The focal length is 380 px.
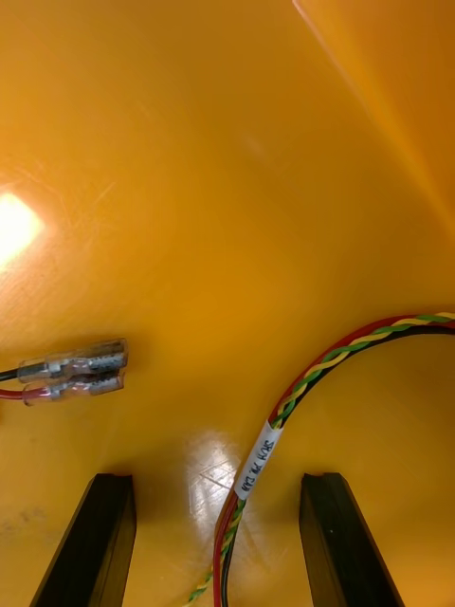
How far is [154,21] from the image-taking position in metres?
0.066

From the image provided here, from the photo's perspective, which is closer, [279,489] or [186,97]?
[186,97]

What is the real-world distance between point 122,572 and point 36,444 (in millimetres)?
38

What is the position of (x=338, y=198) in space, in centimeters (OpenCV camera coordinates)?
(2.4, -2.1, 7.6)

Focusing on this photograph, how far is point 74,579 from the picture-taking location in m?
0.072

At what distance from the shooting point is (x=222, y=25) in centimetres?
6.6

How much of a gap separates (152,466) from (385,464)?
0.200ft

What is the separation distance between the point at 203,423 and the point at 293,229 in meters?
0.051

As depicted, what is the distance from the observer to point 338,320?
8.4 centimetres

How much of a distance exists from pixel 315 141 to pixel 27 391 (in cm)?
8.1

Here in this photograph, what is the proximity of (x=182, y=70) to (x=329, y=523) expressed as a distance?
3.85 inches

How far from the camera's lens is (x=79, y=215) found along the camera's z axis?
0.077 m

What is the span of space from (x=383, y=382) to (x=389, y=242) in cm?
3.4

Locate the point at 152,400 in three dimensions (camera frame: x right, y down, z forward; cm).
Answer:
(-1.6, 2.4, 9.1)

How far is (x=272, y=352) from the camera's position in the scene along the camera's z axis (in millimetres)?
87

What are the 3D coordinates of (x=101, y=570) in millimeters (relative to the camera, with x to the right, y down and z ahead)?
(-24, 54, 74)

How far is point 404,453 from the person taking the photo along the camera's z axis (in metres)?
0.096

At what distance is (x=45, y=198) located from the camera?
0.248 ft

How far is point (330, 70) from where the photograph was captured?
6.8 cm

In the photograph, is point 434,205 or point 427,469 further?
point 427,469

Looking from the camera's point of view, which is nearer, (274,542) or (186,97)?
(186,97)
